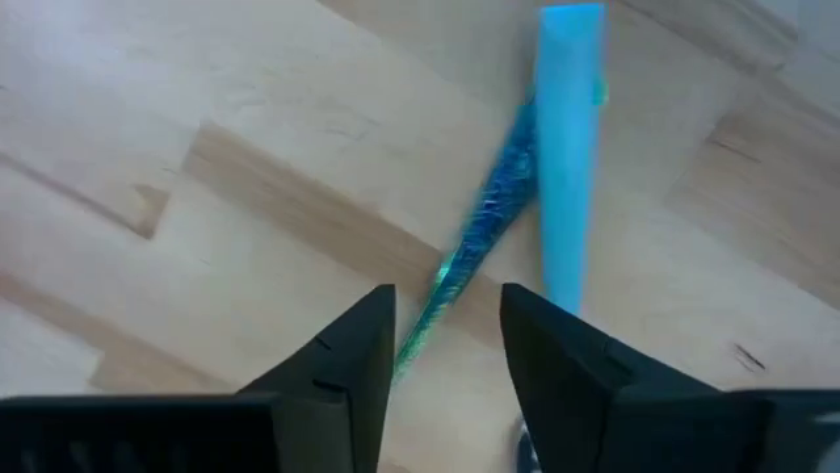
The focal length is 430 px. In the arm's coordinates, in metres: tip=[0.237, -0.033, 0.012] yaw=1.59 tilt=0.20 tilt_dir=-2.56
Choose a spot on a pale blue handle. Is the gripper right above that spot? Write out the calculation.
Pale blue handle: pixel (570, 157)
Spot straight below the gripper: (461, 283)
Offset right in the picture ≈ 0.028 m
Offset up in the picture ≈ 0.037 m
Picture right, in the arm's axes = (cos(yaw), sin(yaw)) = (cos(1.59), sin(1.59)) = (-0.019, 1.000)
Picture up, in the arm's axes = (-sin(yaw), cos(yaw)) = (-1.000, -0.019)
Move = offset right × picture right + offset up × picture up = 0.028 × (-0.019, 1.000) + 0.037 × (-1.000, -0.019) = (-0.038, 0.027) m
New position = tip + move = (0.237, -0.033) + (-0.038, 0.027) = (0.199, -0.006) m
Length of the move = √((-0.038)² + 0.027²) = 0.047 m
Lined up (within 0.02 m)? 0.047 ≥ 0.02, so no
